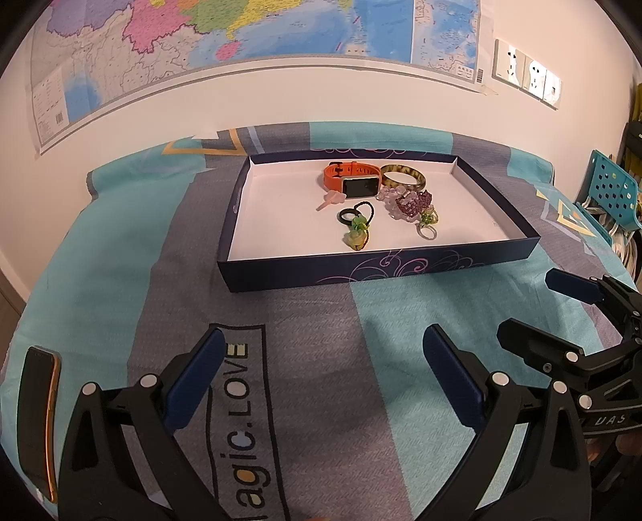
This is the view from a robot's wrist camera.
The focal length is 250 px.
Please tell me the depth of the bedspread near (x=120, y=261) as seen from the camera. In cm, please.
approx. 18.9 centimetres
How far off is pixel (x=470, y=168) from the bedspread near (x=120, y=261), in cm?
approx. 44.1 centimetres
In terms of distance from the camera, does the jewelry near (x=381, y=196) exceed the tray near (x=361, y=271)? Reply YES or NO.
YES
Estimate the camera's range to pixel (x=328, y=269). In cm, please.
approx. 16.7 centimetres
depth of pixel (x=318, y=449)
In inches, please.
approx. 4.0 inches
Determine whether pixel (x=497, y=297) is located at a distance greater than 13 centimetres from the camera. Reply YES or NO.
YES
